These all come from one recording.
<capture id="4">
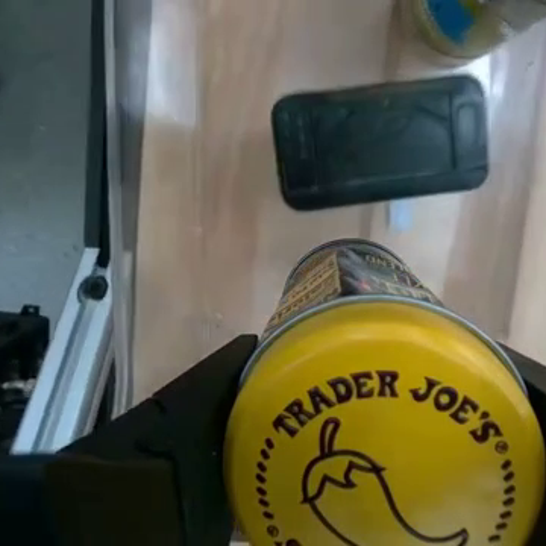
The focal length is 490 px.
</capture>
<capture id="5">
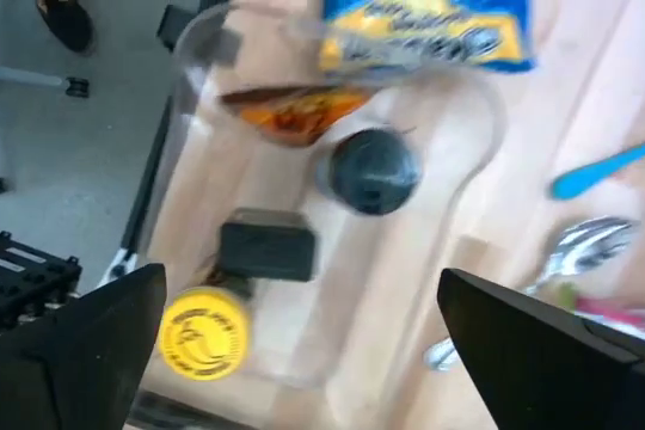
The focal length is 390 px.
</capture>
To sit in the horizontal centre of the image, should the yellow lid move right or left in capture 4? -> left
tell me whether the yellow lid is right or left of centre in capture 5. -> left
